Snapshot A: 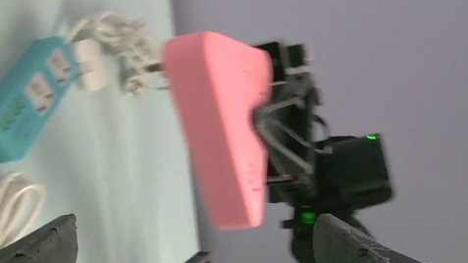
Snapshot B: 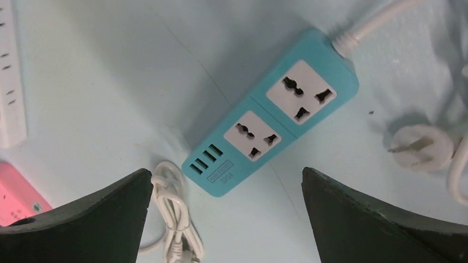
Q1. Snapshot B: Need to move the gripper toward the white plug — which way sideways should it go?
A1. right

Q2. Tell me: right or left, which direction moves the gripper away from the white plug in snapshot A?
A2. right

